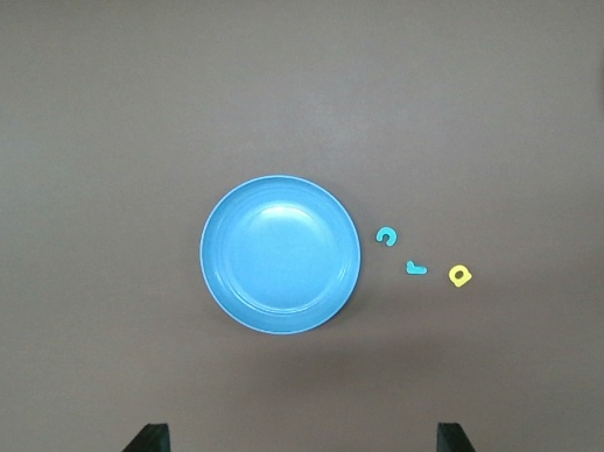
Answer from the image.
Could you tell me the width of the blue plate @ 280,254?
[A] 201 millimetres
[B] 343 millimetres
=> [A]
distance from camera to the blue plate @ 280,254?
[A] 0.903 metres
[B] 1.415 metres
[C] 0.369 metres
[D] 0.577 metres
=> [D]
